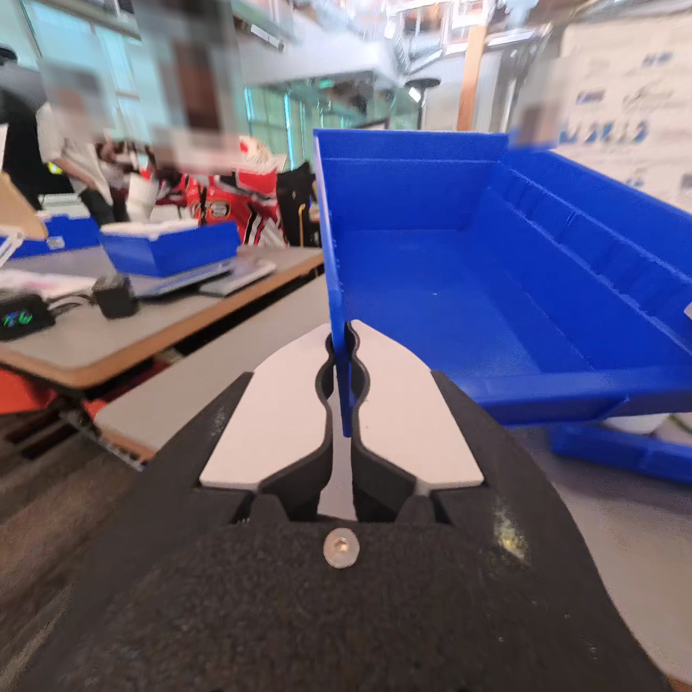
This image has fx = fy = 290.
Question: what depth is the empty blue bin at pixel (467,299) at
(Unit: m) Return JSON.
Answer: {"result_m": 0.266}

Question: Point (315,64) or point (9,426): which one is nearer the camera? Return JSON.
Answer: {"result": "point (9,426)"}

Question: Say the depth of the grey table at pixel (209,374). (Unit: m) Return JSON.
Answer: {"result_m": 0.443}

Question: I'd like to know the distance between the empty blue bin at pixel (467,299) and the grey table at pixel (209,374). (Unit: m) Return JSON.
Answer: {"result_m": 0.376}

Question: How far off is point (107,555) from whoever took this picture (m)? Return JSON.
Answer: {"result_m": 0.052}

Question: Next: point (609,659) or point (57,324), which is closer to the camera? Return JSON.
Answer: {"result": "point (609,659)"}

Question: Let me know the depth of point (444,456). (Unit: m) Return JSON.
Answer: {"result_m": 0.068}

